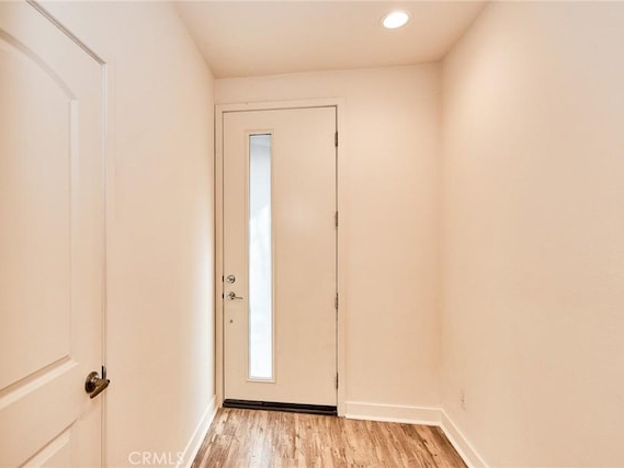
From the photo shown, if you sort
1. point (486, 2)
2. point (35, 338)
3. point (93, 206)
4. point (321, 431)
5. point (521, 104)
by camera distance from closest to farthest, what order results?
1. point (35, 338)
2. point (93, 206)
3. point (521, 104)
4. point (486, 2)
5. point (321, 431)

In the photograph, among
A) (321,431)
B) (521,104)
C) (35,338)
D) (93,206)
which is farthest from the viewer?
(321,431)

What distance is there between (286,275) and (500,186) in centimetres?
150

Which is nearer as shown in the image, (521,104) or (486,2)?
(521,104)

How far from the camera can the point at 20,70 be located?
717 mm

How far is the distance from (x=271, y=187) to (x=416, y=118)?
3.96 ft

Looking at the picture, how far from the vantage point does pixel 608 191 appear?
925mm

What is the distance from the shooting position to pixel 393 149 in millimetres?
2193

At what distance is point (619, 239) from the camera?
891 millimetres

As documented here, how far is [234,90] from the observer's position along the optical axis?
2.32 m

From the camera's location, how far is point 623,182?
2.89ft

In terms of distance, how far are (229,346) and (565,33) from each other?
8.44 ft

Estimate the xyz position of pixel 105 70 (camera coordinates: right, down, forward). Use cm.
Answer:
(-73, -58, 103)

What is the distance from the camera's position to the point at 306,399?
2.24m

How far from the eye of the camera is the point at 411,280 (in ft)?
7.17

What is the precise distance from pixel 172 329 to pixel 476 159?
6.41ft

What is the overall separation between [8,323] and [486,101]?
7.04 feet

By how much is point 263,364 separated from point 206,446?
24.4 inches

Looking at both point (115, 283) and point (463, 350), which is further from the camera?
point (463, 350)

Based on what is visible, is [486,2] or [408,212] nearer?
[486,2]

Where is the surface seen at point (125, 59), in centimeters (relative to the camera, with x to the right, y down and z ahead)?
(-74, -69, 115)

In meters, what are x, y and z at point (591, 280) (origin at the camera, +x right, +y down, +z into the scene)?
(0.94, 0.15, 0.99)

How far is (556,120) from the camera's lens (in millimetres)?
1128
